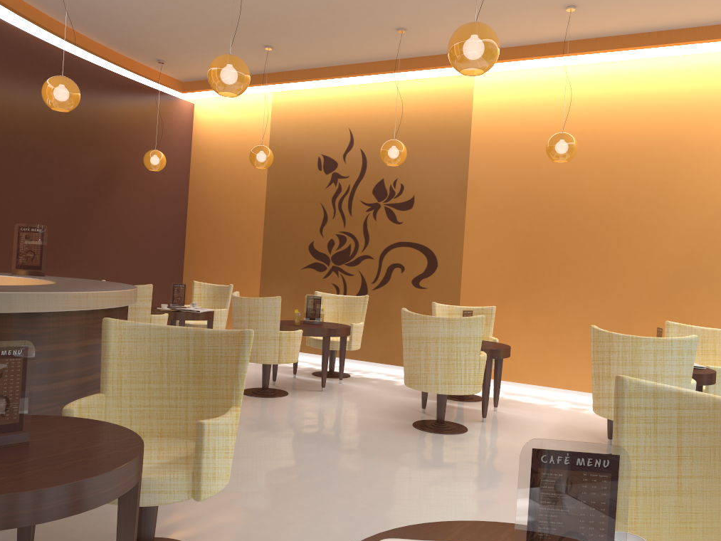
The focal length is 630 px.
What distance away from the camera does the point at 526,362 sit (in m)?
7.51

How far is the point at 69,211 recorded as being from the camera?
8.05 metres

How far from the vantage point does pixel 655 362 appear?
14.4ft

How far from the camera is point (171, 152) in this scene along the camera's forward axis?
381 inches

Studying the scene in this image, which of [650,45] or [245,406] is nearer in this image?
[245,406]

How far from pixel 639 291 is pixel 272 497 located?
16.6 feet

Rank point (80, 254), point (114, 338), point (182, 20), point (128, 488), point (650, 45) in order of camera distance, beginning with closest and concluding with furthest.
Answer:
point (128, 488)
point (114, 338)
point (650, 45)
point (182, 20)
point (80, 254)

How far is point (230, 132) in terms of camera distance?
9.71 m

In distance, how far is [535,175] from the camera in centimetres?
753

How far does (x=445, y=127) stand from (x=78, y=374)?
229 inches

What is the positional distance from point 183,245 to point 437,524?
9.02 m

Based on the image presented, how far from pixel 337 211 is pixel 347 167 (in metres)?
0.62

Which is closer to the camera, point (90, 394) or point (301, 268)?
point (90, 394)

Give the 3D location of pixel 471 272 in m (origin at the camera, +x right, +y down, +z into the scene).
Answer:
(1.38, 0.02, 7.86)

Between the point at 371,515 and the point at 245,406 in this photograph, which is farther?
the point at 245,406

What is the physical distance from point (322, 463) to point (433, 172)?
4.79 meters

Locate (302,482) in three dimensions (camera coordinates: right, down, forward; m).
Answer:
(-0.36, 1.29, 3.86)

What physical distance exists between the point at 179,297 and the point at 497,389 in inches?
162

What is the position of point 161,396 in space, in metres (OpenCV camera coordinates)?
(-0.95, 0.60, 3.01)

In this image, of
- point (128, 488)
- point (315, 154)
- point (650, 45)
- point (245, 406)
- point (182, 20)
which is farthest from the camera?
point (315, 154)

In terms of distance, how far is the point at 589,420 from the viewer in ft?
20.3

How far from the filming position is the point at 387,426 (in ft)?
17.8

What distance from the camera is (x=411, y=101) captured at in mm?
8314
